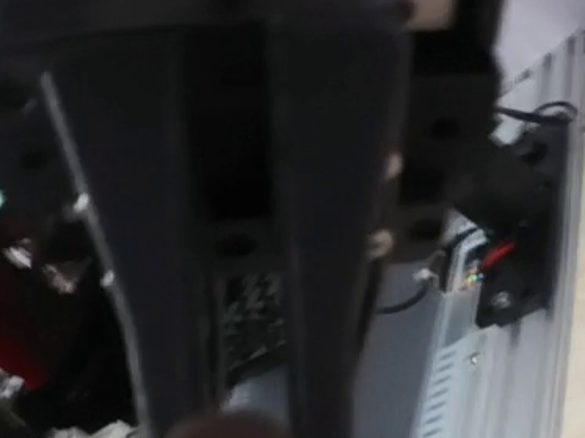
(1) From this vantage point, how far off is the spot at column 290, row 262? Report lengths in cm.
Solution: 10.9 cm
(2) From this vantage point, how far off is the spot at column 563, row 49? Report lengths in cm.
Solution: 72.4 cm
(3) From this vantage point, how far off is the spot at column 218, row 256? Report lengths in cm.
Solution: 16.2 cm
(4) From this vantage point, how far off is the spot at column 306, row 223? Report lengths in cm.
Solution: 11.0 cm
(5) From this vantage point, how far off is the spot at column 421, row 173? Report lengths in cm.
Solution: 16.0 cm
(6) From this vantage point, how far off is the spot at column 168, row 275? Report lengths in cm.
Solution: 10.7 cm
